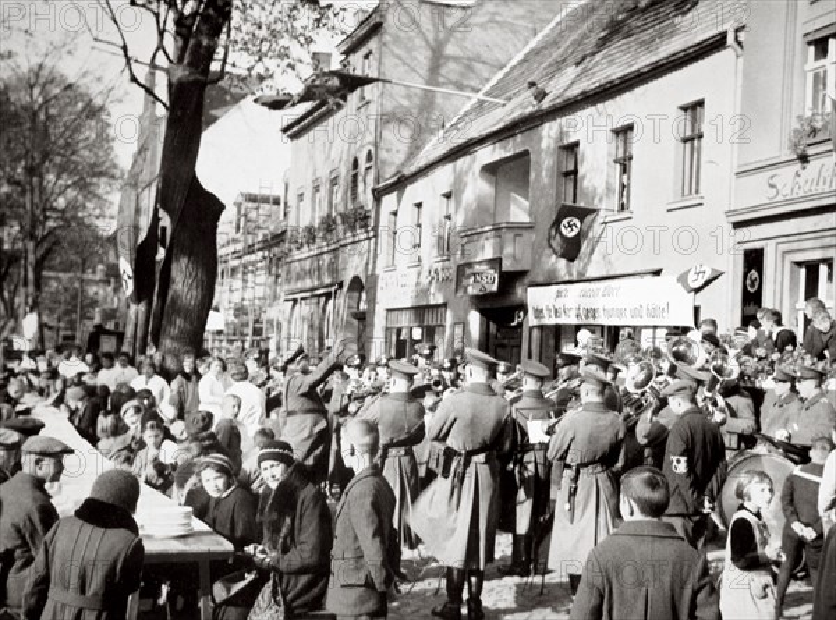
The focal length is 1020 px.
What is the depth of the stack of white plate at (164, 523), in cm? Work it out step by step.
Endpoints: (142, 524), (192, 524)
Physical span ≈ 31.4 cm
Span in pixels = 192 - 142 = 50 px
Distance = focal length × physical span / span in pixels = 1020 × 31.4 / 50 = 640.6 cm
